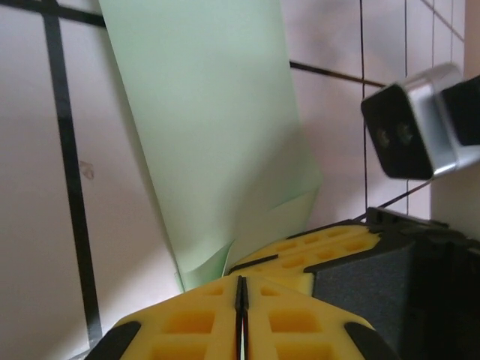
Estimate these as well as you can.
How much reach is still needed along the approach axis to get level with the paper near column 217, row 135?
about 5 centimeters
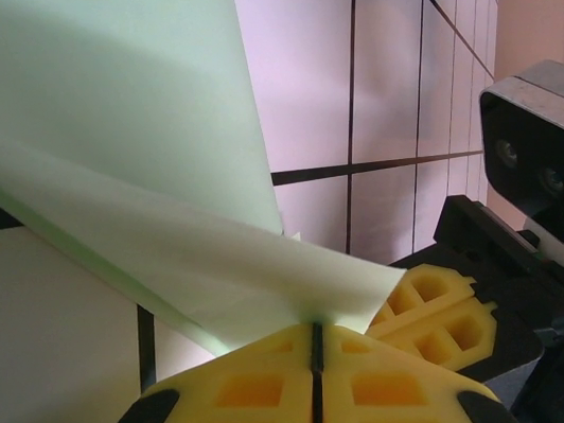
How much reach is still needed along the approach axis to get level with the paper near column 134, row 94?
about 1 centimeter
